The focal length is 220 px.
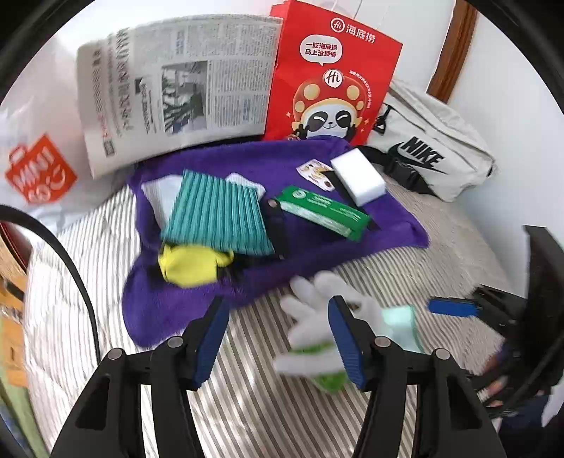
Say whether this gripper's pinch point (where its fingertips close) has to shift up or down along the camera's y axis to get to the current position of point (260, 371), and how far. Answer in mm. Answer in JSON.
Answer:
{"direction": "down", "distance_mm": 76}

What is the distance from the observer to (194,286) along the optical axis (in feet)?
0.537

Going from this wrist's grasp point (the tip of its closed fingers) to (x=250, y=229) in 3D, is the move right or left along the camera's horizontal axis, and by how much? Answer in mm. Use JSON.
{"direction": "left", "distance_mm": 24}

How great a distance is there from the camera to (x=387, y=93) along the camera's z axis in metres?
0.309

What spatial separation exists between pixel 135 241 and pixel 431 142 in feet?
1.760

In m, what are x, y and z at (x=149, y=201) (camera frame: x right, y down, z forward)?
(-0.150, -0.050, 0.215)

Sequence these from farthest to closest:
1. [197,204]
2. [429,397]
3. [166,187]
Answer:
[166,187] > [197,204] > [429,397]

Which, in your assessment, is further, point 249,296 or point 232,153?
point 232,153

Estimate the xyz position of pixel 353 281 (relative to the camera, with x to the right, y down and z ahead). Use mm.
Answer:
(83, 42, 231)

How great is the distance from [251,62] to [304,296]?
29.7 cm

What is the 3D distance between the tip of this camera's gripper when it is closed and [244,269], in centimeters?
5.6

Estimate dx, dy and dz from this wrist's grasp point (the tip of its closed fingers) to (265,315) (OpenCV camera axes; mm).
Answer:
(-13, 32, 64)

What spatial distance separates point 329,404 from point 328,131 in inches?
15.67

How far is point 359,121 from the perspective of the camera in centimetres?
34.4

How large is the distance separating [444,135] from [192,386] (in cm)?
53.6

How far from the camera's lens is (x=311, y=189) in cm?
30.5

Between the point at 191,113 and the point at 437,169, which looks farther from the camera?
the point at 437,169

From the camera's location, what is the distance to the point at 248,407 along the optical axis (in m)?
0.143

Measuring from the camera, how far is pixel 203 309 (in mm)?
174

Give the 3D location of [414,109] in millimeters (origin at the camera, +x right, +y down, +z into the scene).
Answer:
(272, -272, 309)

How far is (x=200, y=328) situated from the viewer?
0.083 meters

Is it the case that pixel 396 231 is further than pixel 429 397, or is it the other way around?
pixel 396 231

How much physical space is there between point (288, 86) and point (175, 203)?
24.2 centimetres

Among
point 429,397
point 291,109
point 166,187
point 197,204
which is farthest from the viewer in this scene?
point 291,109

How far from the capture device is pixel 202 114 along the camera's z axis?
24.6 centimetres

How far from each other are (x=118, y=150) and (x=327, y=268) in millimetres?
277

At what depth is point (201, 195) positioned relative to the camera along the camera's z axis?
0.626 feet
